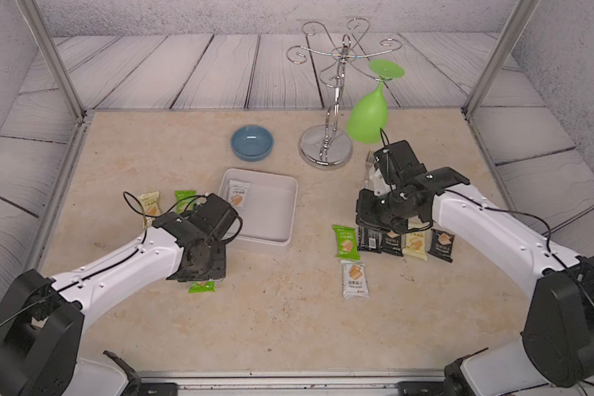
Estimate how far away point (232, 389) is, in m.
0.778
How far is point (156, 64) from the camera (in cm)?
115.2
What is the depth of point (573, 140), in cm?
88.3
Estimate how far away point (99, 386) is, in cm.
58.4
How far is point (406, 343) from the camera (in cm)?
82.2
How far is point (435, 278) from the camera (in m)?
0.906
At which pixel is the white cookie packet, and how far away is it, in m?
(355, 283), 0.882 m
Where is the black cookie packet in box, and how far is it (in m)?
(441, 243), 0.942 m
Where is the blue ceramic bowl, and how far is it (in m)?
(250, 143), 1.142 m
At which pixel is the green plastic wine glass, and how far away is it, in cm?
(367, 116), 89.8 cm
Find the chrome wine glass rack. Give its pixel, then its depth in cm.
(327, 146), 112.6 cm
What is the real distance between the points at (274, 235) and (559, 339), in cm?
57.5
